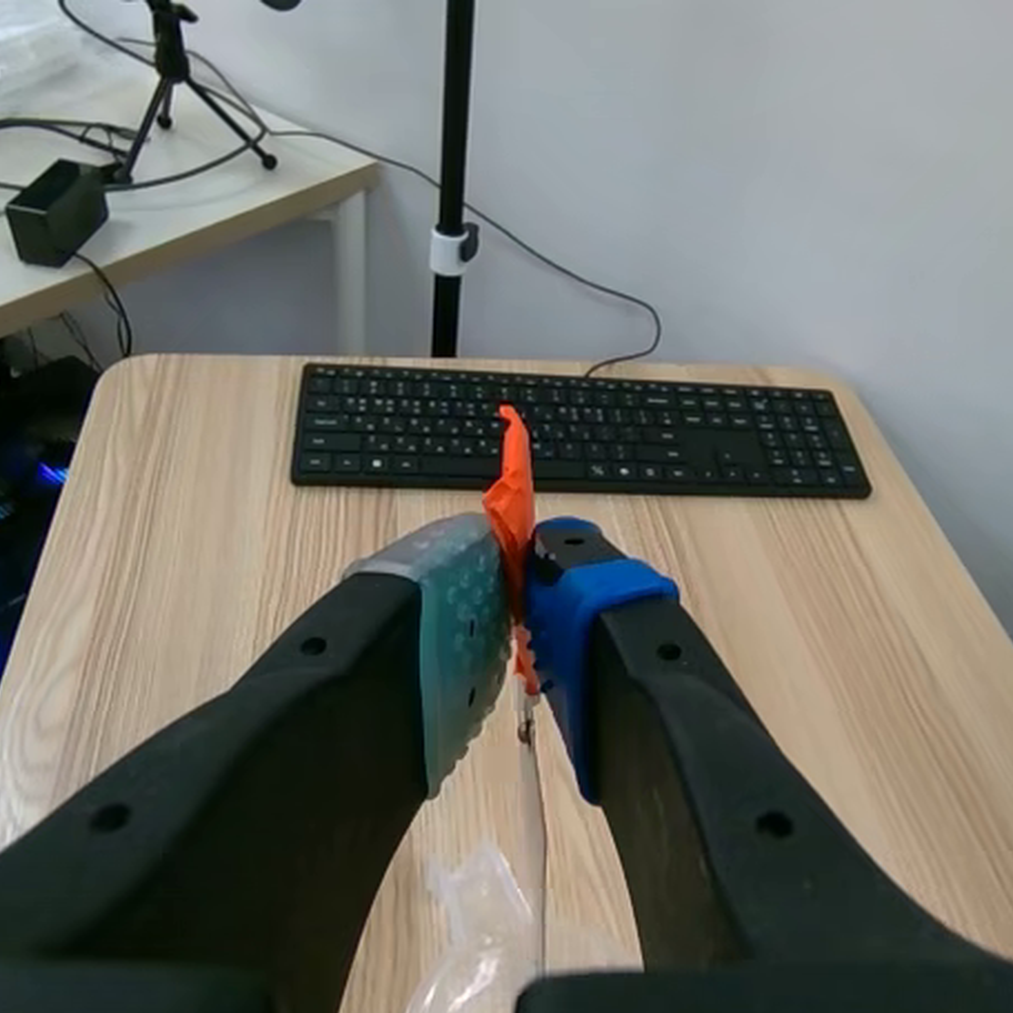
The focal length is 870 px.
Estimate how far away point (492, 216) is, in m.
0.869
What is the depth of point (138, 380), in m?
0.617
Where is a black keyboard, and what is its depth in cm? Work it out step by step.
Location: (394, 427)
Edge pixels: (299, 424), (852, 439)
Size in the image = sqrt((852 - 299)**2 + (439 - 424)**2) = 553 px
True size ~ 41.0 cm
Depth = focal length * true size / size in the image = 870 * 41.0 / 553 = 64.5 cm
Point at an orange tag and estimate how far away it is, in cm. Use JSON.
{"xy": [516, 527], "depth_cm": 12.6}
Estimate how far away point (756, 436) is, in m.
0.664
